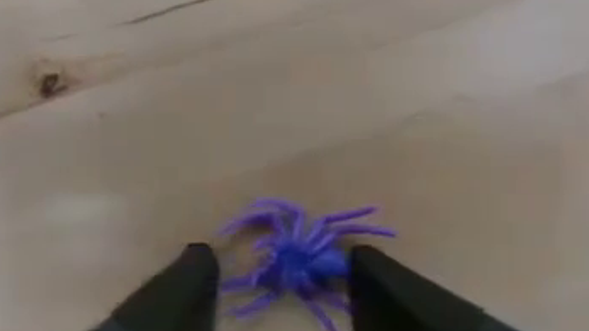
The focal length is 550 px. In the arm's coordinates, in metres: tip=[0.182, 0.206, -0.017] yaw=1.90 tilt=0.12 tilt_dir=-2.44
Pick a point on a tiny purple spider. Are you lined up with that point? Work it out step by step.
Tiny purple spider: at (302, 257)
Going straight down, the gripper lands at: (290, 273)
Gap right in the image ≈ 0.002 m
Gap up in the image ≈ 0.006 m
Image right, in the arm's axes = (cos(yaw), sin(yaw)) = (cos(1.90), sin(1.90)) = (-0.323, 0.946)
Image up, in the arm's axes = (-sin(yaw), cos(yaw)) = (-0.946, -0.323)
Move = gap right * image right + gap up * image up = 0.002 * (-0.323, 0.946) + 0.006 * (-0.946, -0.323) = (-0.006, 0.000) m
Target = tip + move = (0.182, 0.206) + (-0.006, 0.000) = (0.176, 0.206) m
Distance to move = sqrt((-0.006)^2 + 0.000^2) = 0.006 m
Lined up (within 0.02 m)? 0.006 < 0.02, so yes
